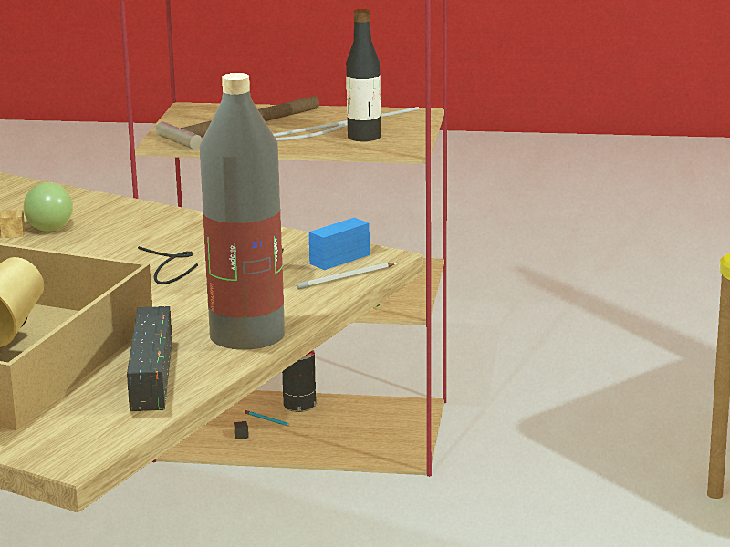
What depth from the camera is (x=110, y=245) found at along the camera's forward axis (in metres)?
2.294

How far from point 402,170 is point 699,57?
0.947 meters

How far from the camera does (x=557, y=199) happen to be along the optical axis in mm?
4633

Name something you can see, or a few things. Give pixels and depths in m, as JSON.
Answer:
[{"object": "box", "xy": [150, 359], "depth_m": 1.847}]

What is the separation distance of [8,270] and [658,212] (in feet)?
9.428

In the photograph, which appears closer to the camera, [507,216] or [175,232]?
[175,232]

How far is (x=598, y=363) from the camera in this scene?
12.019ft

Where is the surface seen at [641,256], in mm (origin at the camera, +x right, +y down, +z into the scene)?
(680, -41, 4233)

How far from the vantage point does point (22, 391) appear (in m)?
1.797

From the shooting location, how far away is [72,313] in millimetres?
2076

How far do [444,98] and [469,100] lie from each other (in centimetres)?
193.9

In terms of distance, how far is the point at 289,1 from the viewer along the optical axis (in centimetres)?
514.1

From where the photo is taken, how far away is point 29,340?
2.003 meters

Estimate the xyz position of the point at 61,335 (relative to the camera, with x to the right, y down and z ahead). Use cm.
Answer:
(-32.7, 6.7, 185.7)

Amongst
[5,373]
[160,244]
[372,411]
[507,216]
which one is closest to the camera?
[5,373]

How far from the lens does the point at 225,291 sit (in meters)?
1.954

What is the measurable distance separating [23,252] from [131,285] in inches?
6.86

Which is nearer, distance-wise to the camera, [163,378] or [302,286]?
[163,378]
